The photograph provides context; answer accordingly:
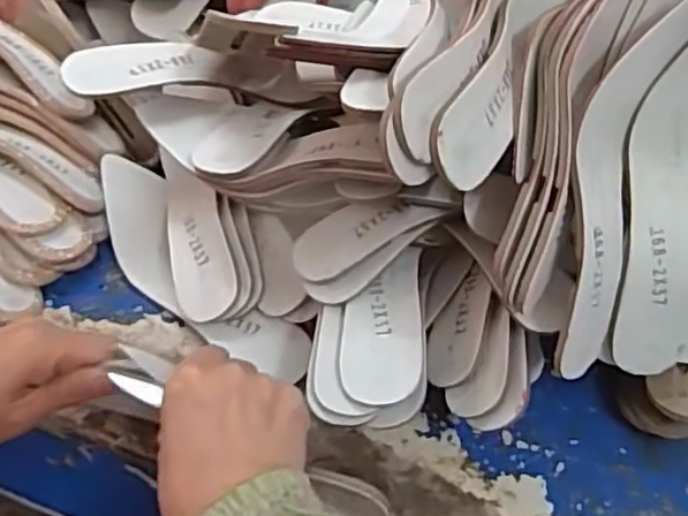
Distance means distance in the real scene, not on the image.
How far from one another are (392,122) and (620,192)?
0.170 m

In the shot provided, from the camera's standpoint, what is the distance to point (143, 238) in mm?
588

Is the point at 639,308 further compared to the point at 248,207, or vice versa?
the point at 248,207

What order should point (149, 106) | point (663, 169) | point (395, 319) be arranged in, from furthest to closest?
point (149, 106) → point (395, 319) → point (663, 169)

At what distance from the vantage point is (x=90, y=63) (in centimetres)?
52.6

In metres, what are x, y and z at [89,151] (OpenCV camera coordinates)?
(-0.203, -0.090, 0.610)

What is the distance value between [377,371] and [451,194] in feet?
0.407

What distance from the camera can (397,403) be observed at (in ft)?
1.405

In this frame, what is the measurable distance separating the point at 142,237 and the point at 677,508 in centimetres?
43.7

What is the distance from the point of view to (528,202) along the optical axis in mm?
378

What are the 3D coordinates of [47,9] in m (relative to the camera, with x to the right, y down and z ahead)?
(-0.246, -0.213, 0.625)

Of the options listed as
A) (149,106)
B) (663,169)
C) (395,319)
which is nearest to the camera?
(663,169)

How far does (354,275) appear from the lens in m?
0.468

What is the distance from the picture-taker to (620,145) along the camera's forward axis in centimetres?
40.8

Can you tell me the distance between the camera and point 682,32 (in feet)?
1.273

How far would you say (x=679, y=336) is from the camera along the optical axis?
0.424m

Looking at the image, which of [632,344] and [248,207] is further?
[248,207]

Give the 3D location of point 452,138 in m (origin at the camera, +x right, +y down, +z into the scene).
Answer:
(0.057, -0.062, 0.356)

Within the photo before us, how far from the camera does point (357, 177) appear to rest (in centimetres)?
46.6

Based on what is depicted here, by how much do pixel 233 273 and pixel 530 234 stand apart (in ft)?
0.770

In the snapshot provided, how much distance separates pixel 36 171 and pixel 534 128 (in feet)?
1.291

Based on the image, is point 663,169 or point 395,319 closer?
point 663,169

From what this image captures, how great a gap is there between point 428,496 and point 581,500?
0.099 metres
